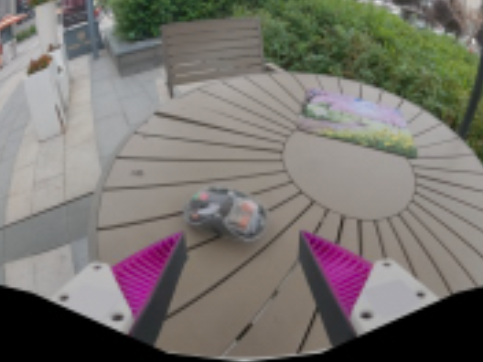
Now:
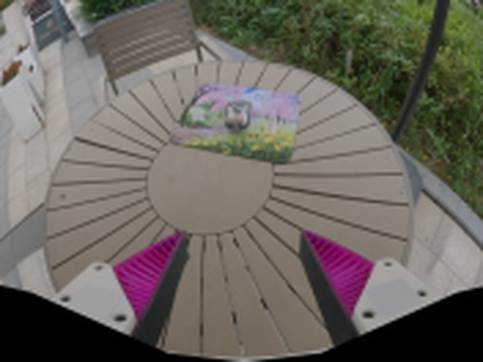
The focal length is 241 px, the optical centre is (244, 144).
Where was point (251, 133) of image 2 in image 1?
[376, 131]
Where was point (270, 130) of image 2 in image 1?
[392, 131]
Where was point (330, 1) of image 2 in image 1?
[373, 51]
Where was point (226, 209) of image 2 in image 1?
[386, 194]
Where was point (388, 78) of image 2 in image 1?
hidden
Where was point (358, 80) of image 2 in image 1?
hidden
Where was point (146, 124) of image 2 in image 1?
[260, 111]
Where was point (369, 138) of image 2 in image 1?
[459, 148]
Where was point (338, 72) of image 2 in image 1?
hidden
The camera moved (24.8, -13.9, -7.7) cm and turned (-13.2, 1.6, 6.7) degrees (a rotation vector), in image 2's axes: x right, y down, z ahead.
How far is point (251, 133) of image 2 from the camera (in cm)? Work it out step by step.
Same point in image 1: (376, 131)
Lens distortion: too large to triangulate
Depth by eye ≈ 52.3 cm
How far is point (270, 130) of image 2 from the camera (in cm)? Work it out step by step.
Same point in image 1: (392, 131)
Lens distortion: too large to triangulate
Depth by eye ≈ 52.6 cm
